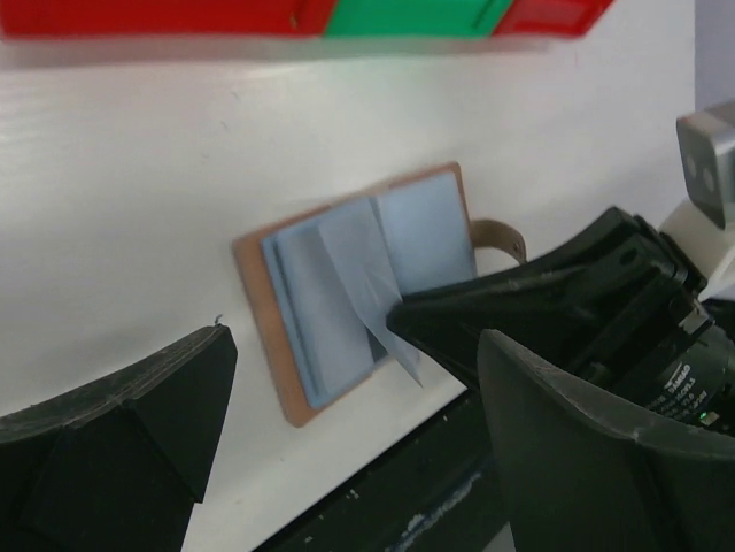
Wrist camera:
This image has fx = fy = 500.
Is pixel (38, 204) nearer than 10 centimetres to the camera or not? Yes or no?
No

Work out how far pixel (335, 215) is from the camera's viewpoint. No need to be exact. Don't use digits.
Twenty-six centimetres

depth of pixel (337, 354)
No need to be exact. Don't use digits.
Twenty-seven centimetres

